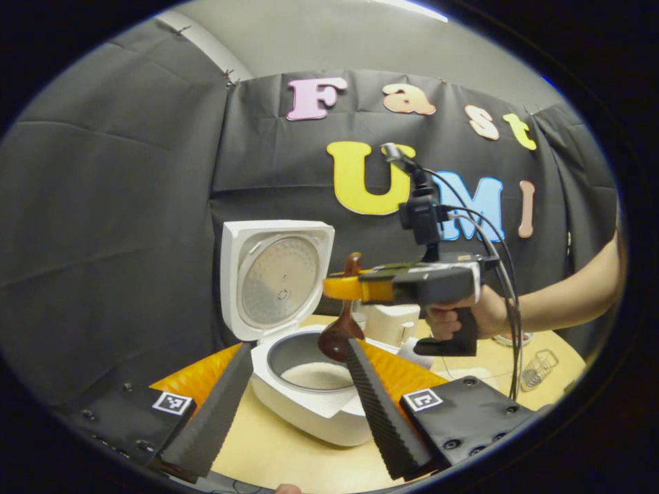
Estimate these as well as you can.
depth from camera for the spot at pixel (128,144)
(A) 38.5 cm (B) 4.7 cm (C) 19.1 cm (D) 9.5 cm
(A)
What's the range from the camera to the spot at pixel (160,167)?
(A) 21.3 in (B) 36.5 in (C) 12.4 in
(A)
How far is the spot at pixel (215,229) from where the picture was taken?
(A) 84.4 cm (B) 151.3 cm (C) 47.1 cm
(A)
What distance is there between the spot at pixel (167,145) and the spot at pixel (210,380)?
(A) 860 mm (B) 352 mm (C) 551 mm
(A)
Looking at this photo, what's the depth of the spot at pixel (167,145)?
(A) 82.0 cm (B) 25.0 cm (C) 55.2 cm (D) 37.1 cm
(C)
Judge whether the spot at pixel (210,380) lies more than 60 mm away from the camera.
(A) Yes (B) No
(A)
